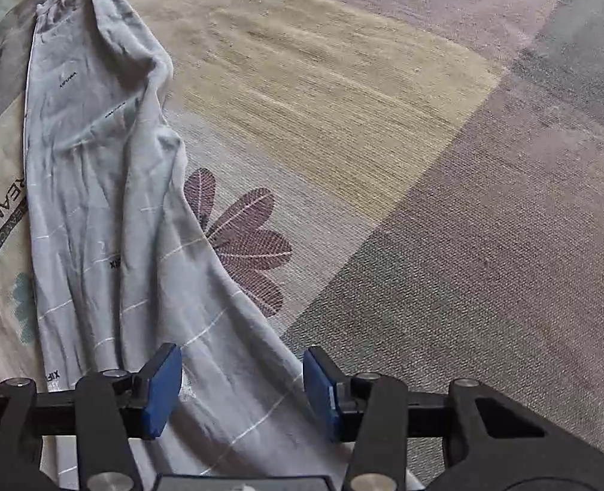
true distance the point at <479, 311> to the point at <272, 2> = 26.0 cm.
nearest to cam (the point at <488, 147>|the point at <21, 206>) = The point at <488, 147>.
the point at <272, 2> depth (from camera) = 30.2 cm.
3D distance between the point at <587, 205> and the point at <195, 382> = 21.6 cm.
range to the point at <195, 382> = 20.9 cm.
